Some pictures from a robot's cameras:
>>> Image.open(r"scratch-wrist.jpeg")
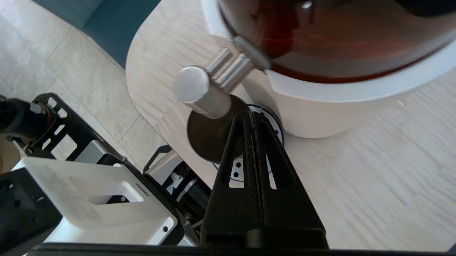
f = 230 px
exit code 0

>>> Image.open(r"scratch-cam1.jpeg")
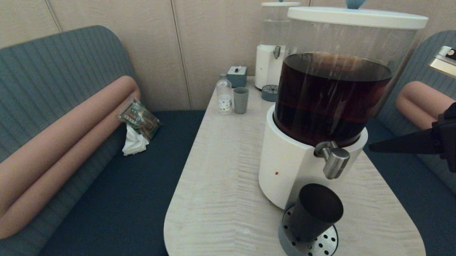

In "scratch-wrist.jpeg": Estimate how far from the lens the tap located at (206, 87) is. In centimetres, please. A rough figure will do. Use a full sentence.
The camera depth at the tap located at (206, 87) is 14cm.
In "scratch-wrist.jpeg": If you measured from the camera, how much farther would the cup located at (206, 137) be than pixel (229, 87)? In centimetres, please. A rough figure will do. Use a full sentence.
Measured from the camera, the cup located at (206, 137) sits behind pixel (229, 87) by 8cm.
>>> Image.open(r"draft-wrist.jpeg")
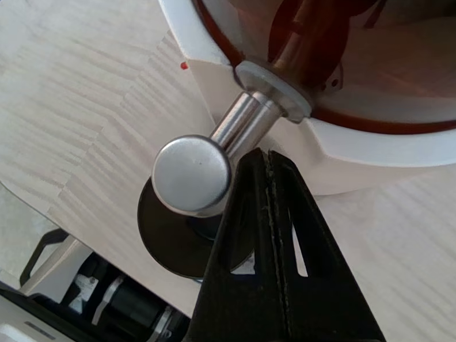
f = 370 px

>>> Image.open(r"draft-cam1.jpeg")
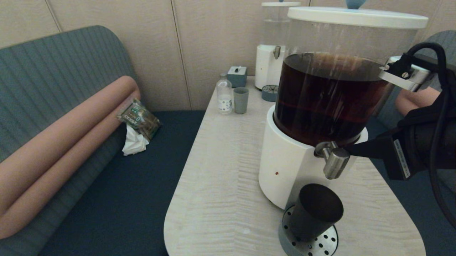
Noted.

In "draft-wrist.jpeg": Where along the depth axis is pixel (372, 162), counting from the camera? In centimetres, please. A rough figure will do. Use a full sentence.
From the lens, pixel (372, 162) is about 14cm away.
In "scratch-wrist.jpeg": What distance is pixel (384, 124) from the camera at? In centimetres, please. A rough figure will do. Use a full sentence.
The camera depth at pixel (384, 124) is 32cm.
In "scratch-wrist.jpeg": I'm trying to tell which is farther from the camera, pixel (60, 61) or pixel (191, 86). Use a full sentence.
Given pixel (60, 61) and pixel (191, 86), the farther one from the lens is pixel (60, 61).
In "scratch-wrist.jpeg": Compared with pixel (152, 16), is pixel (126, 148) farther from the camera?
Yes
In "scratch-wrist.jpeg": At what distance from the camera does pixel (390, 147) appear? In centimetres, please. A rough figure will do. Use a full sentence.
The distance between the lens and pixel (390, 147) is 32cm.
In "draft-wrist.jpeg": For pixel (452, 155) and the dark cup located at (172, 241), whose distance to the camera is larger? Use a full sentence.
Of pixel (452, 155) and the dark cup located at (172, 241), the one sitting further away is the dark cup located at (172, 241).
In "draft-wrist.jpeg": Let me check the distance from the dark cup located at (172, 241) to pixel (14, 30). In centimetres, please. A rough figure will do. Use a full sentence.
The vector from the dark cup located at (172, 241) to pixel (14, 30) has a length of 34cm.
